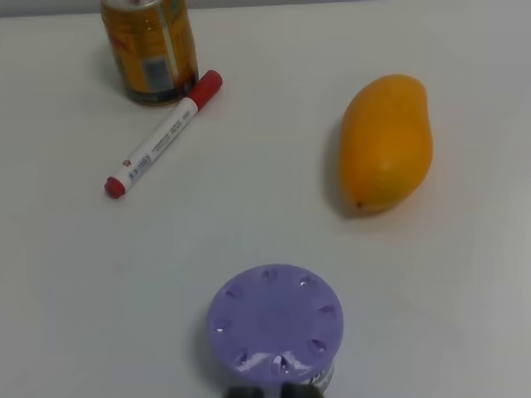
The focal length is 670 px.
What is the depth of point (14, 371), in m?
0.41
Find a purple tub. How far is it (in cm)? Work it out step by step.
Pixel: (274, 322)
Edges: (217, 361), (340, 304)
Size in pixels = √((340 − 217)² + (361 − 304)²) = 136 px
True size ≈ 7.3 cm
Distance from the camera = focal length × true size / size in pixels = 670 × 7.3 / 136 = 36.0 cm
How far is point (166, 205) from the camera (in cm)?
48.3
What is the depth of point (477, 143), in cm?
49.2
